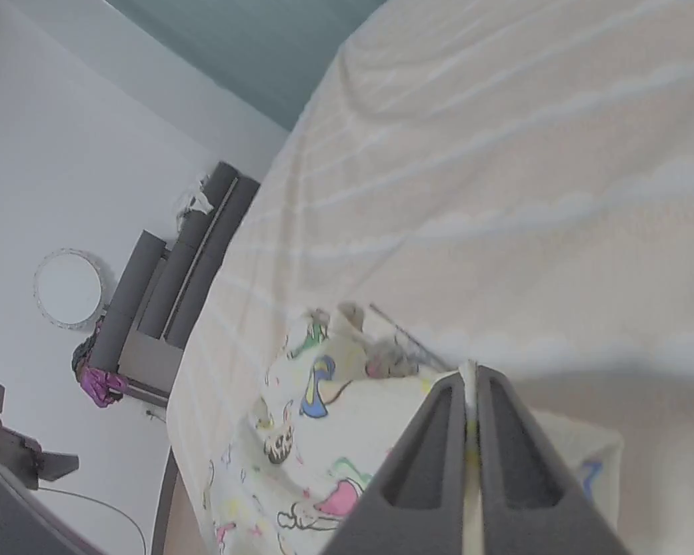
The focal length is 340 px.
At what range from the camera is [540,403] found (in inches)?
5.20

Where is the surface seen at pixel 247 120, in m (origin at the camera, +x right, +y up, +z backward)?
(-0.763, 1.068, -2.362)

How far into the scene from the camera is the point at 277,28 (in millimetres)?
1600

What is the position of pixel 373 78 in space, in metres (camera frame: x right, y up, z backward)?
(0.032, 0.359, -0.569)

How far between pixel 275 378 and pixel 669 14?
389mm

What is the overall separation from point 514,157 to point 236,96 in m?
2.593

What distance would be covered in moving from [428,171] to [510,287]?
0.494ft

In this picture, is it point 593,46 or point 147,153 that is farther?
point 147,153

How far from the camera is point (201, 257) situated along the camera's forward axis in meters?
2.231

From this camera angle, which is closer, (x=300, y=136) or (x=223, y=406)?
(x=223, y=406)

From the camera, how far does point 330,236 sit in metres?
0.408

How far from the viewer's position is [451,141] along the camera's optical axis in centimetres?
27.0

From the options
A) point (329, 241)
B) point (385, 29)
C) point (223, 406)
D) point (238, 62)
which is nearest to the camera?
point (329, 241)

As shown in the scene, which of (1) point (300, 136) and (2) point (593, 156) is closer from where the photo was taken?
(2) point (593, 156)

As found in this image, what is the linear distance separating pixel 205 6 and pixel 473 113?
2.122 meters

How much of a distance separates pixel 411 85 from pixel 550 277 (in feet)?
1.187

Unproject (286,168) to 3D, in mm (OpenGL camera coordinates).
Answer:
(-153, 252, -821)

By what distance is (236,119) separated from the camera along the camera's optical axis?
232.4 cm

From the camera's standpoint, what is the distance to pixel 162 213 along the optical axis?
225.4cm

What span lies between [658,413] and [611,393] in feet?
0.066

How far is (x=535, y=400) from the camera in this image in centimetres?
13.5

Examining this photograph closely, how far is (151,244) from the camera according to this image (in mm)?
2146

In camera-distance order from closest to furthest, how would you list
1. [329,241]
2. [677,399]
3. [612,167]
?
1. [677,399]
2. [612,167]
3. [329,241]
